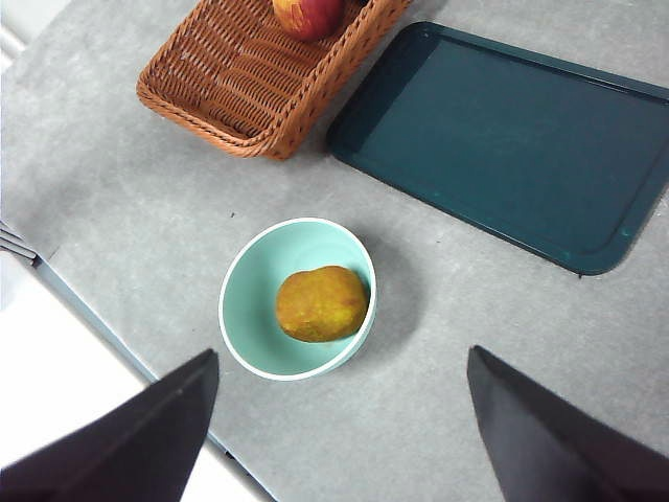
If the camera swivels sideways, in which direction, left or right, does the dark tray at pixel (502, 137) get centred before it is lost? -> Right.
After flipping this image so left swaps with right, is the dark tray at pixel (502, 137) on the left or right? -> Left.
